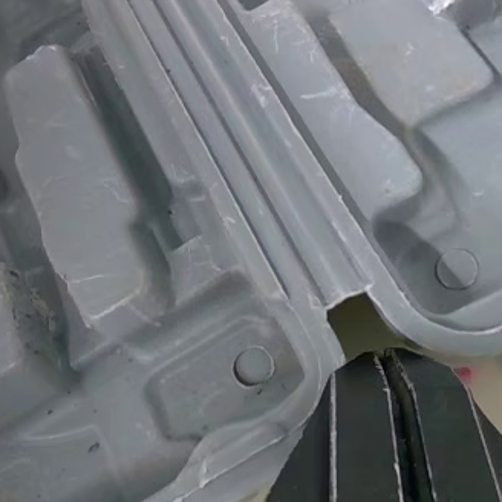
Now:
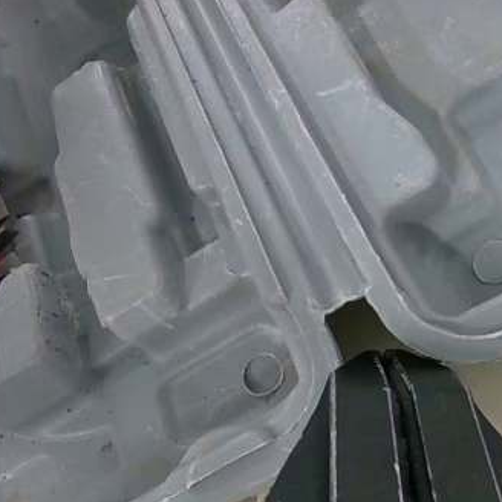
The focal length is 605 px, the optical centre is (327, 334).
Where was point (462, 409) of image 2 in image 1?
on the gripper
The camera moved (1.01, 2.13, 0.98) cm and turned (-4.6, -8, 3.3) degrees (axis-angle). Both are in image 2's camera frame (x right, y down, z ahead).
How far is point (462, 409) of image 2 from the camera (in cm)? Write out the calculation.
Same point in image 1: it moves with the camera, so can't triangulate
Depth by eye ≈ 7.6 cm
